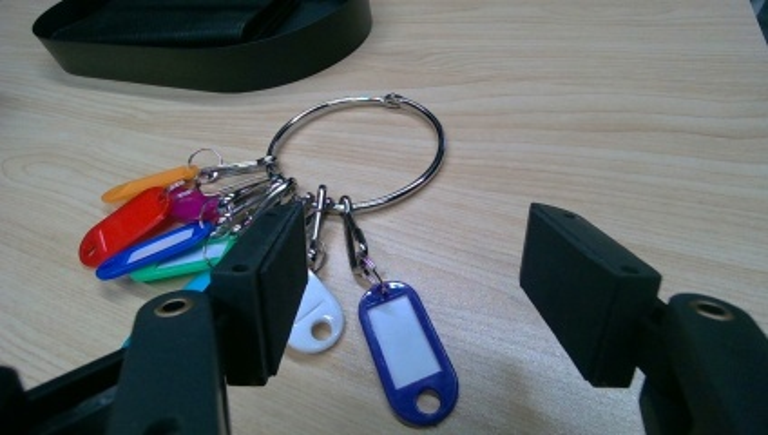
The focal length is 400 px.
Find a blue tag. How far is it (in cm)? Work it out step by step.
Position in the image: (413, 367)
Edges: (377, 365), (439, 342)
Size in the image = √((439 − 377)² + (365 − 342)²) = 66 px
Real size ≈ 2.1 cm
Depth = focal length × real size / size in the image = 400 × 2.1 / 66 = 12.7 cm
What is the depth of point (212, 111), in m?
0.243
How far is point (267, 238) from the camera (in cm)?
8.1
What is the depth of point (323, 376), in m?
0.124
